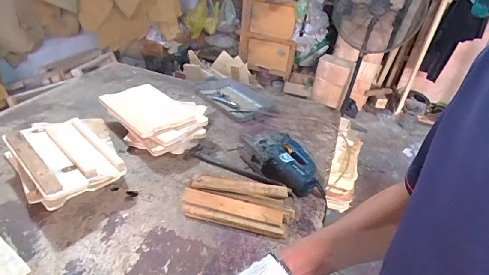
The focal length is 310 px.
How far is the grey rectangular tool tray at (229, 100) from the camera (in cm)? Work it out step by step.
Opposite edges: (193, 87), (274, 105)
Real span across the view ≈ 35.2 cm
Span in pixels = √((274 − 193)² + (105 − 87)²) = 83 px
Distance = focal length × real span / span in pixels = 310 × 35.2 / 83 = 131.5 cm
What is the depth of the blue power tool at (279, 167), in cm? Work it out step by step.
Opposite edges: (242, 136), (318, 182)
Real span across the view ≈ 27.4 cm
Span in pixels = √((318 − 242)² + (182 − 136)²) = 89 px
Distance = focal length × real span / span in pixels = 310 × 27.4 / 89 = 95.4 cm
